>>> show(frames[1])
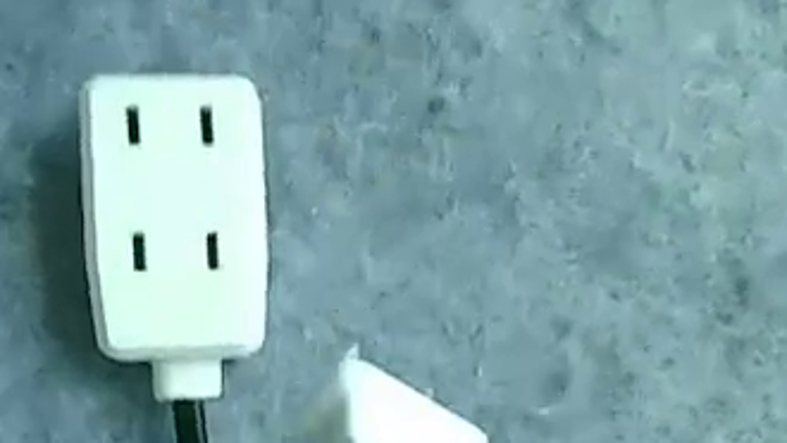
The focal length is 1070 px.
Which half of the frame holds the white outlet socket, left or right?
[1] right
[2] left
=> [2] left
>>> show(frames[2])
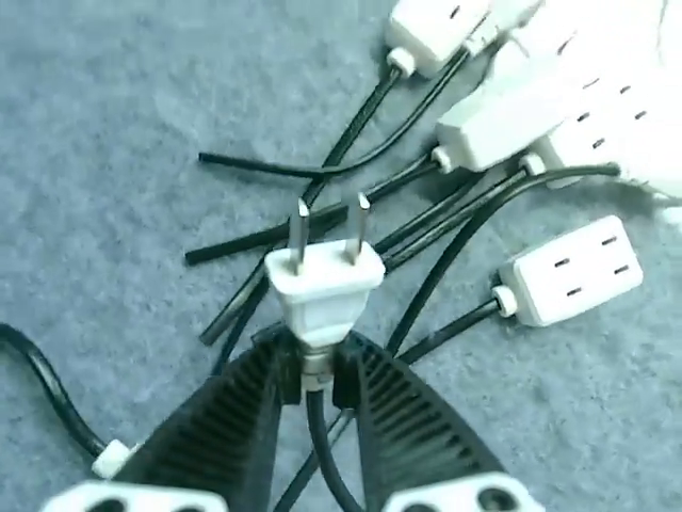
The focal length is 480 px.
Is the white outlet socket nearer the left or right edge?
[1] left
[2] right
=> [2] right
